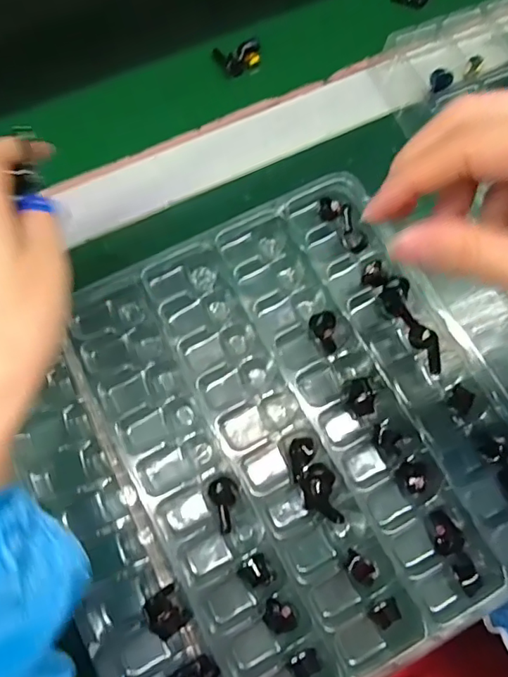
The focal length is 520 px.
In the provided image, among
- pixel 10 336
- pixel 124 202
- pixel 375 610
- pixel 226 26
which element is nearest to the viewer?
pixel 10 336

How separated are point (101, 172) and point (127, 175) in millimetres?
17

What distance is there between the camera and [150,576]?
0.916 ft

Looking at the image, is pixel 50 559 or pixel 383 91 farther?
pixel 383 91

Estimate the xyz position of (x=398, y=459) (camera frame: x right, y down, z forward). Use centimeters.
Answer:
(8.3, 7.0, 29.9)

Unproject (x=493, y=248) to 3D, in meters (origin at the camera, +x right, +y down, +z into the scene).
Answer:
(0.080, -0.030, 0.172)

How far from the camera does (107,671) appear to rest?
247 millimetres

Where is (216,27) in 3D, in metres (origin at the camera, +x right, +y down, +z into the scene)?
(-0.065, -0.534, 0.888)

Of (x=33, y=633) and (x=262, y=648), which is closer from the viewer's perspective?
(x=33, y=633)

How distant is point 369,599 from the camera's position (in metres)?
0.27

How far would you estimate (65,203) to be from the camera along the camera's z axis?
1.123 feet

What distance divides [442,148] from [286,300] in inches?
6.08

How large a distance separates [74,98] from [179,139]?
355 mm

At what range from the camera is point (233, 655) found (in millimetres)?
257

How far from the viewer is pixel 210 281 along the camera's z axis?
0.33m

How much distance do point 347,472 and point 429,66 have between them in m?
0.29

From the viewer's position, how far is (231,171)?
371 millimetres

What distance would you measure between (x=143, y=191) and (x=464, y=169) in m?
0.25

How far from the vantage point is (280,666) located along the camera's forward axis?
252 millimetres

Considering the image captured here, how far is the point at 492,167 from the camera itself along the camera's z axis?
0.16 m

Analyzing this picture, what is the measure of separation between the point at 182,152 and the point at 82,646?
11.92 inches

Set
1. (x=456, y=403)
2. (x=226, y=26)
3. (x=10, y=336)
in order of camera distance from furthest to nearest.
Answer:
(x=226, y=26) > (x=456, y=403) > (x=10, y=336)

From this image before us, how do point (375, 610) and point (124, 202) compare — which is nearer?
point (375, 610)
